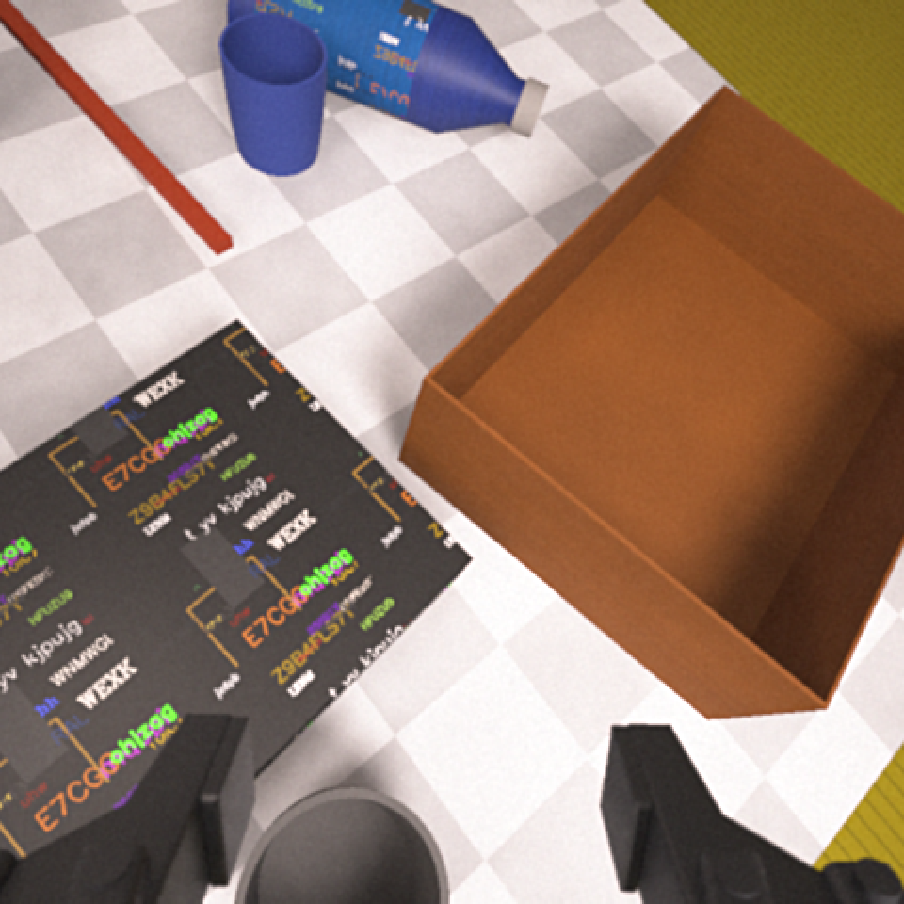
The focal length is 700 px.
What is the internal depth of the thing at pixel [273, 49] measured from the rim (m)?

0.059 m

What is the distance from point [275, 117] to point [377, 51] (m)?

0.072 m

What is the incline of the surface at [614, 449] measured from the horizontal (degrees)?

0 deg

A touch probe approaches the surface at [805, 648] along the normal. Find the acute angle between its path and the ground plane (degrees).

0 deg

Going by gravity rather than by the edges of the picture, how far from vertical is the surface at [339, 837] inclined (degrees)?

90 deg

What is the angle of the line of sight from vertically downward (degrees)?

26 deg

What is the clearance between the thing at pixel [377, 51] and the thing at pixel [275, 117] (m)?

0.010 m

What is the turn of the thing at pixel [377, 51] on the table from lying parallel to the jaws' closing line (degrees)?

16 deg

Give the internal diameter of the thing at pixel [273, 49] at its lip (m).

0.048 m

